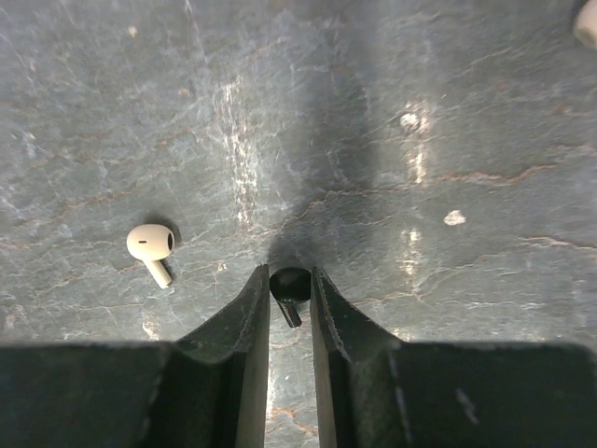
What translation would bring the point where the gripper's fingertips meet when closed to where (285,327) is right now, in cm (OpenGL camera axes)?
(-0.3, -2.6, -1.9)

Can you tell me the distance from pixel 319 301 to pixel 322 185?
5.0 centimetres

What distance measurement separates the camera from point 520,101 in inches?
4.73

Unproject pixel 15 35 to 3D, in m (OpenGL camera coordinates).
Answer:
(-0.104, 0.070, -0.134)

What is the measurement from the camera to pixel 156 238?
148 mm

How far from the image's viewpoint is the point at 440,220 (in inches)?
5.49

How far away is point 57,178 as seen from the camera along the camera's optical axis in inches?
6.10

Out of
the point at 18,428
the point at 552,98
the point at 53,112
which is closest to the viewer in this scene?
the point at 18,428

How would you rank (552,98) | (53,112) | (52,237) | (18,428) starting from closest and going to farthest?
(18,428) < (552,98) < (53,112) < (52,237)

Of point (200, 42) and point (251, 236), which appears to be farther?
point (251, 236)

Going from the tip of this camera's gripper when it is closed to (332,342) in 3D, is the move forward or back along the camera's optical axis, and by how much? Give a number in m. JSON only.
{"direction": "back", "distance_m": 0.073}

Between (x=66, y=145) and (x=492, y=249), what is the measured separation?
17.6cm

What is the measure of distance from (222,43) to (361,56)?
0.158 feet

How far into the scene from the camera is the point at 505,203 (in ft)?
0.438

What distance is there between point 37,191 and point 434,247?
0.560ft

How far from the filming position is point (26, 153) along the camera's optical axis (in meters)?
0.152

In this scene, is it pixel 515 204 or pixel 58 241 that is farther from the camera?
pixel 58 241

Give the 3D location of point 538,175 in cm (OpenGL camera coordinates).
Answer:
(8.6, 1.8, -12.8)

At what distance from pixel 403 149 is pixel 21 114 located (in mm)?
151

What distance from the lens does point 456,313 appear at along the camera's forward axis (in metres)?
0.153

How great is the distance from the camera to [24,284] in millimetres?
180

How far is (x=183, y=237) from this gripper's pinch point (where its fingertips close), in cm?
5.0

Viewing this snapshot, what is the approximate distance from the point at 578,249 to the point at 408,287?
0.211 ft

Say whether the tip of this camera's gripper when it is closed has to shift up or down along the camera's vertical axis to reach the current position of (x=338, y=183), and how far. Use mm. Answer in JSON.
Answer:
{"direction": "up", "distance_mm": 36}

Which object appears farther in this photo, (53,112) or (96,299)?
(96,299)

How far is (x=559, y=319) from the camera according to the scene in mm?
148

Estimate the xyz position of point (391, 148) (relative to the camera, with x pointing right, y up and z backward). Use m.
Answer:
(0.034, 0.027, -0.132)
